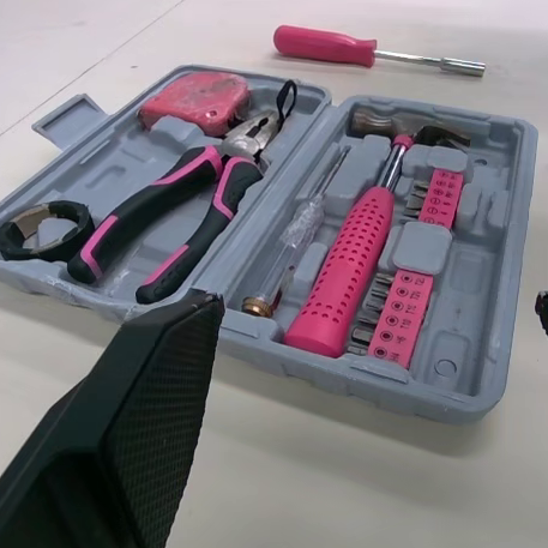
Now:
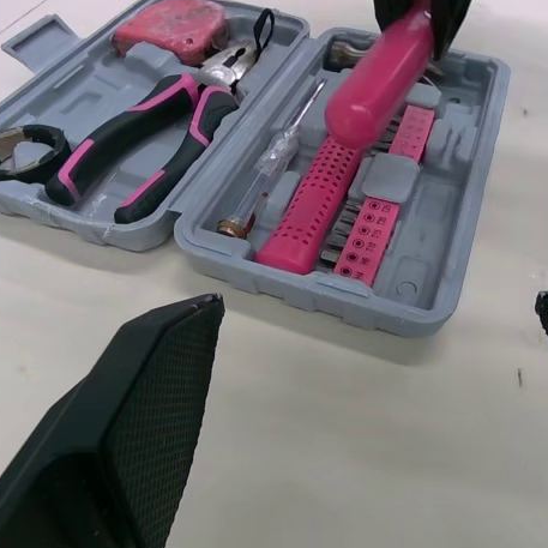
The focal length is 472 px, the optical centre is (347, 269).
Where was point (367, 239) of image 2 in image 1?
[401, 315]
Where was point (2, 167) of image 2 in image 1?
[26, 245]
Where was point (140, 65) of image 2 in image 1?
[165, 138]
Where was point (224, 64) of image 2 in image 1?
[248, 134]
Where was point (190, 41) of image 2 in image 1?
[213, 113]
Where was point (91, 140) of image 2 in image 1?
[115, 216]
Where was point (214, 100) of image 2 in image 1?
[237, 170]
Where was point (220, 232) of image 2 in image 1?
[245, 310]
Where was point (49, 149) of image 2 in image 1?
[73, 225]
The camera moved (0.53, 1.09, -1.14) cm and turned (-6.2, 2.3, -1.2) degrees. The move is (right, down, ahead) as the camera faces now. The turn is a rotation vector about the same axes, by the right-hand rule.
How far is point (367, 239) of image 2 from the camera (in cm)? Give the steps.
Match in image 1: (401, 315)
Lens distortion: small
With the camera's turn undone = (401, 315) rotated by (6.2, -2.3, 1.2) degrees = (381, 265)
Disparity in y = 265 − 239 = 26 px
Pixels from centre = 265 − 269 = -4 px
Depth = (focal length × move down − pixels from centre × move ahead) / disparity = (472 × 1.09 − (-4) × (-1.14)) / 26 = (514.48 − 4.56) / 26 = 509.92 / 26 = 19.6 cm
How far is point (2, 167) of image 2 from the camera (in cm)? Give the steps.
Match in image 1: (26, 245)
Lens distortion: small
With the camera's turn undone = (26, 245) rotated by (6.2, -2.3, 1.2) degrees = (-6, 185)
Disparity in y = 185 − 167 = 18 px
Pixels from centre = 185 − 269 = -84 px
Depth = (focal length × move down − pixels from centre × move ahead) / disparity = (472 × 1.09 − (-84) × (-1.14)) / 18 = (514.48 − 95.76) / 18 = 418.72 / 18 = 23.3 cm
